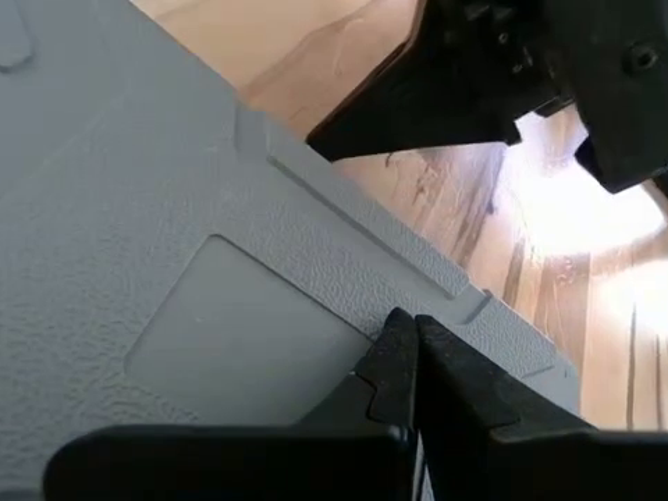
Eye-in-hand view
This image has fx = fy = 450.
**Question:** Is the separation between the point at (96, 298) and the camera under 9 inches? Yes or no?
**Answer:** yes

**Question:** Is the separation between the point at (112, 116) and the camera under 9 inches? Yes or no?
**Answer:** yes

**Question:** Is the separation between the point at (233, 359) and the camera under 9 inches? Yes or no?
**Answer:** yes

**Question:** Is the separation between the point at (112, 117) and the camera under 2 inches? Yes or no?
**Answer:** no

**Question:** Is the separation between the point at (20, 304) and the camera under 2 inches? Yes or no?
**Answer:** no

